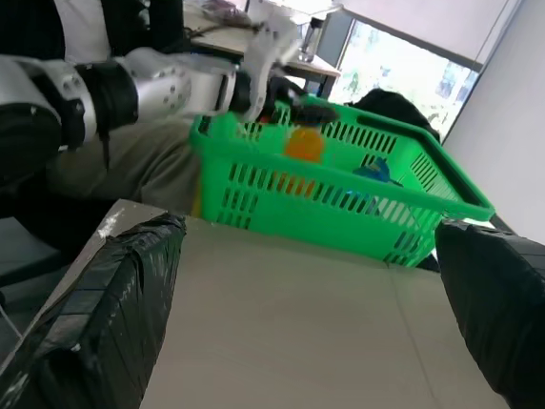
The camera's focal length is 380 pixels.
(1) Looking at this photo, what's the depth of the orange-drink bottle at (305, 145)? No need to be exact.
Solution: 639 mm
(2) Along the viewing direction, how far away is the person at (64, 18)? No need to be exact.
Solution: 882 mm
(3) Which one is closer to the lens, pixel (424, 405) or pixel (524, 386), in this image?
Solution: Pixel (524, 386)
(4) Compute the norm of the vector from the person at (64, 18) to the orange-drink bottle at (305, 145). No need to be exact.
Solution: 697 mm
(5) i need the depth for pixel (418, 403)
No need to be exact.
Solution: 357 mm
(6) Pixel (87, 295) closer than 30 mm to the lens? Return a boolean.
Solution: False
